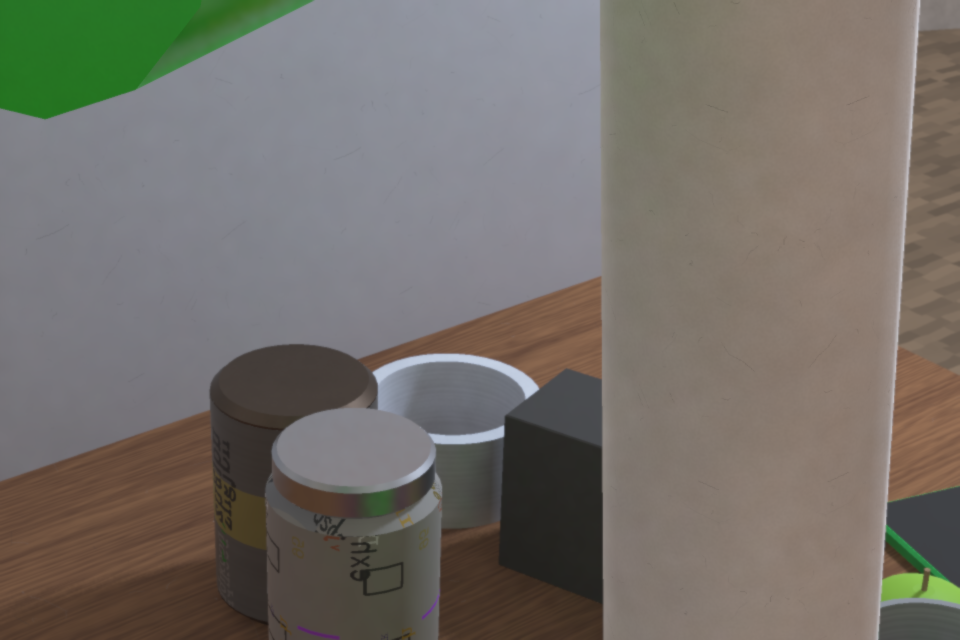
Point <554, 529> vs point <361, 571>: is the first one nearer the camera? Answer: Nope
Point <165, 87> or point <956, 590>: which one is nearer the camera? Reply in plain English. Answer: Point <956, 590> is nearer the lens.
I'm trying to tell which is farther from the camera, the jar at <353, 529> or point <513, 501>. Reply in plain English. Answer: Point <513, 501> lies farther out.
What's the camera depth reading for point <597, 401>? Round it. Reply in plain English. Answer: About 90 cm from the camera.
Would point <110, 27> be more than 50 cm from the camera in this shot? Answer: Nope
